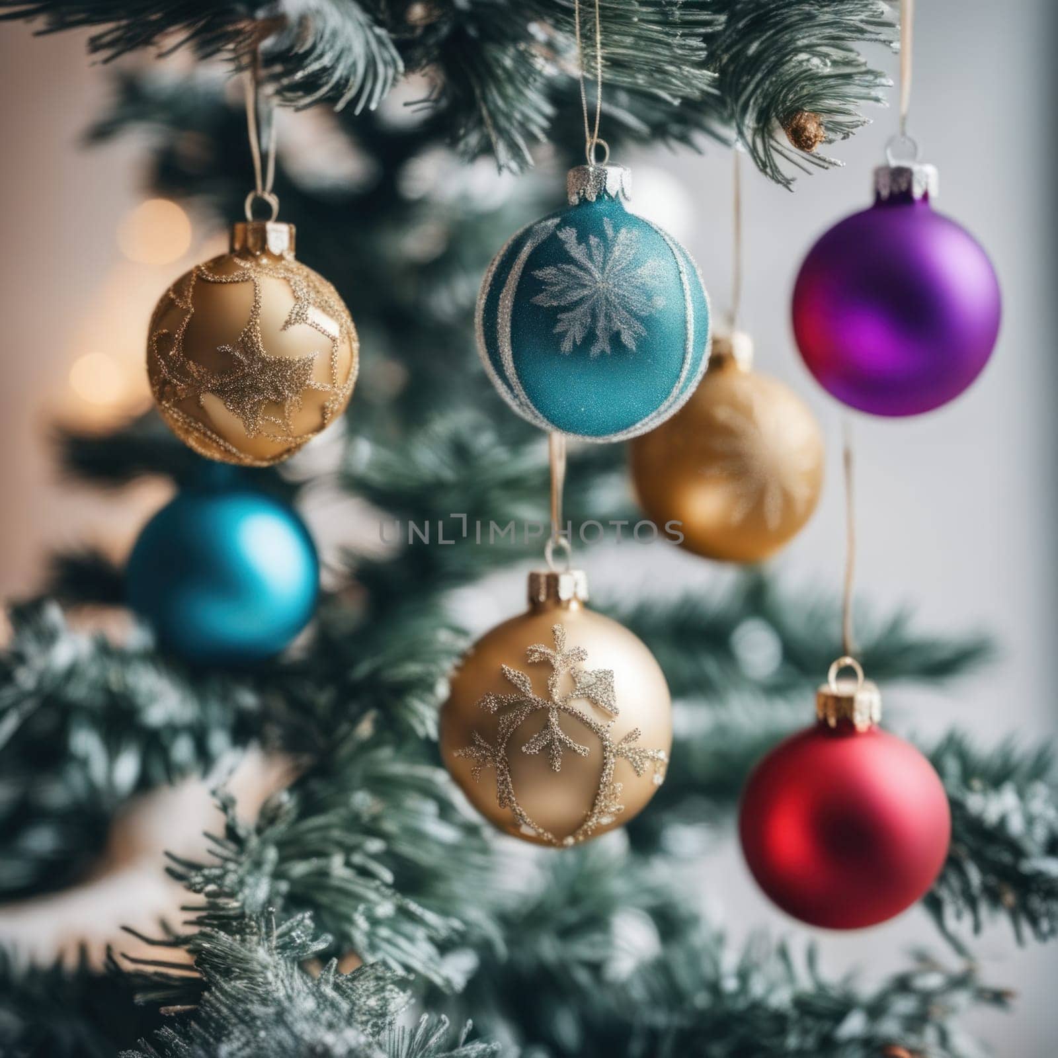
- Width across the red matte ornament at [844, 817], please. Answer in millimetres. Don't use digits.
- Fifty-nine millimetres
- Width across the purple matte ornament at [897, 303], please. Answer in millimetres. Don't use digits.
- Fifty-six millimetres
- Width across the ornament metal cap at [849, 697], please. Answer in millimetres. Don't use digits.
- Twenty millimetres
